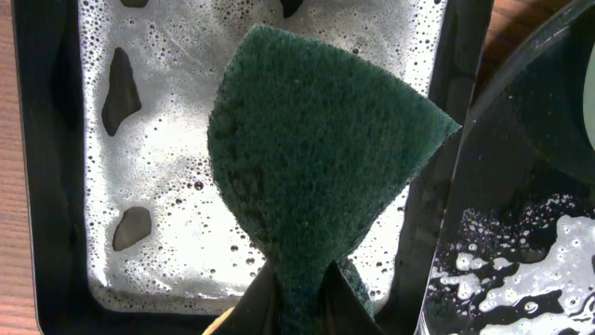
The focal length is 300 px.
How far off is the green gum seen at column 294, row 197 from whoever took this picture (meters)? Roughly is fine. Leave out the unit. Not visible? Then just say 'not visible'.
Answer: not visible
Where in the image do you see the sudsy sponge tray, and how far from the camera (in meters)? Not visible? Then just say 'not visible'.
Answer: column 46, row 186, 0.15 m
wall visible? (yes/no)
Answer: No
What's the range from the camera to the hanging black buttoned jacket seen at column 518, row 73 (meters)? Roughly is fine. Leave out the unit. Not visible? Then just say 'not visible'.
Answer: not visible
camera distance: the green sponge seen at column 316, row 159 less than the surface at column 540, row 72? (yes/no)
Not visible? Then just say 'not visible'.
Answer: Yes
